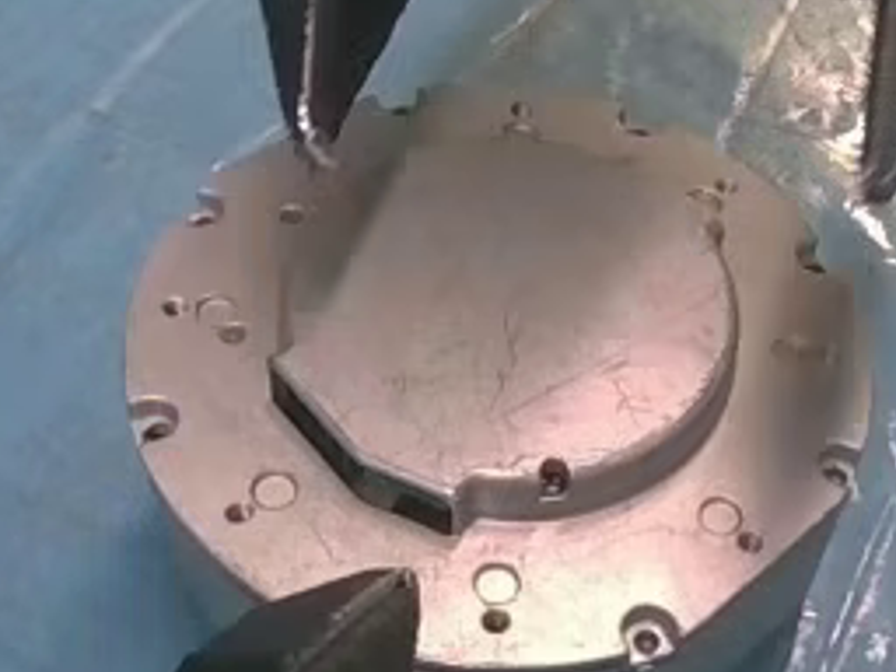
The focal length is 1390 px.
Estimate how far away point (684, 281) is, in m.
0.177
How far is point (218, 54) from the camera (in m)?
0.263
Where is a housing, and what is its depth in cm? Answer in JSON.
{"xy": [530, 656], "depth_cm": 15.2}
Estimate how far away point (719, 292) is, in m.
0.177
